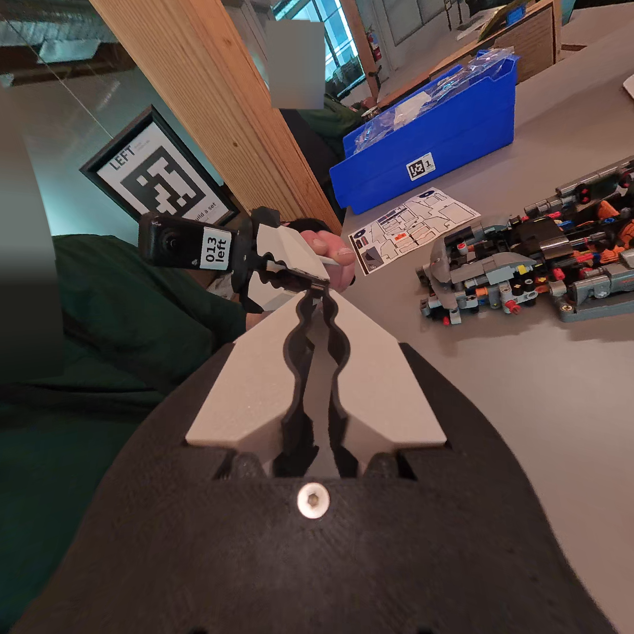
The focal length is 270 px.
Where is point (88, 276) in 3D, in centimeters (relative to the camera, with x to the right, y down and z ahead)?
(-25.5, -4.6, 29.7)

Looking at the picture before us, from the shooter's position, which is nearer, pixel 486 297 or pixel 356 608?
pixel 356 608

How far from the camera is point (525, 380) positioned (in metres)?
0.186

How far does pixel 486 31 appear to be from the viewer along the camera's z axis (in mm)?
702

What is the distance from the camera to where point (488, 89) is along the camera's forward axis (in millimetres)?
361

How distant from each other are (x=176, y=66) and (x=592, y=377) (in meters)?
0.829

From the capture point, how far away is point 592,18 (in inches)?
31.81

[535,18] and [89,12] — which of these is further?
[89,12]

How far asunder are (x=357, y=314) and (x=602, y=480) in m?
0.158

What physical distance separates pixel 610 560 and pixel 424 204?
0.417 metres

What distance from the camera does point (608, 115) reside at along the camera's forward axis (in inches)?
13.00

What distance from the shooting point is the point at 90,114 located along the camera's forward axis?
1663 mm

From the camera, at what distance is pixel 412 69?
1719 mm

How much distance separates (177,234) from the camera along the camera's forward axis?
23.0cm

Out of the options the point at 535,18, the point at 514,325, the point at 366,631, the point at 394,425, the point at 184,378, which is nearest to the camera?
the point at 366,631

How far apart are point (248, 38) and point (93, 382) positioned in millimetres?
5298

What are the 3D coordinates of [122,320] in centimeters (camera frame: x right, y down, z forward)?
(-22.3, 0.4, 30.5)
